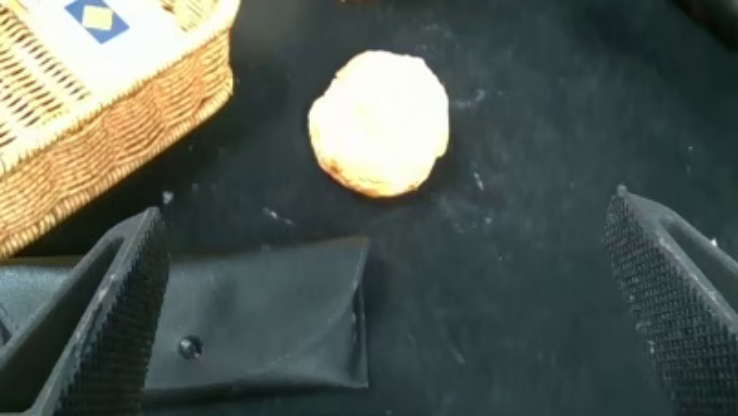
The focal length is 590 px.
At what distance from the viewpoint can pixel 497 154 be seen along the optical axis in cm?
36.8

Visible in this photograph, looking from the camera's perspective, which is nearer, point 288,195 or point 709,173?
point 288,195

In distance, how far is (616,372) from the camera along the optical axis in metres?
0.317

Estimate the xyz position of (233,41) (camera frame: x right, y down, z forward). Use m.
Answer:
(-0.084, -0.102, 0.366)

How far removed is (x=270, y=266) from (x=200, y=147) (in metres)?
0.099

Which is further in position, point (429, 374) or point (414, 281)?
point (414, 281)

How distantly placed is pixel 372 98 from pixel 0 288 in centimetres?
19.2

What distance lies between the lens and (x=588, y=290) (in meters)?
0.337

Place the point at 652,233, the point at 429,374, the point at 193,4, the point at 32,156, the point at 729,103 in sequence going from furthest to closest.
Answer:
the point at 729,103, the point at 193,4, the point at 429,374, the point at 32,156, the point at 652,233

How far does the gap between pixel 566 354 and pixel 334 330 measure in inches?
5.17

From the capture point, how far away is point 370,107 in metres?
0.304

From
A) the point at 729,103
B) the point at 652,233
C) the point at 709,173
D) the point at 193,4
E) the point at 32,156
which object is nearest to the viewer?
the point at 652,233

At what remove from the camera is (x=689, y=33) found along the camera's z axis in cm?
45.8

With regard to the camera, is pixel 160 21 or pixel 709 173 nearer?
pixel 160 21

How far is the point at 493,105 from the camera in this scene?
385 mm

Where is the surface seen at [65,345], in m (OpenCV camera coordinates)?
(-0.043, 0.019, 0.080)

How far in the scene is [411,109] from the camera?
307mm

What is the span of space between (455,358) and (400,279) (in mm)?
49

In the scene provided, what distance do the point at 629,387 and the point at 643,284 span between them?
23.6 cm

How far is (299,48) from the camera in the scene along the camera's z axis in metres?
0.373

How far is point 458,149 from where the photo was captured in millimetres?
363

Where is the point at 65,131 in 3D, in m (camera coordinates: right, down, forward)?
(-0.129, -0.033, 0.245)
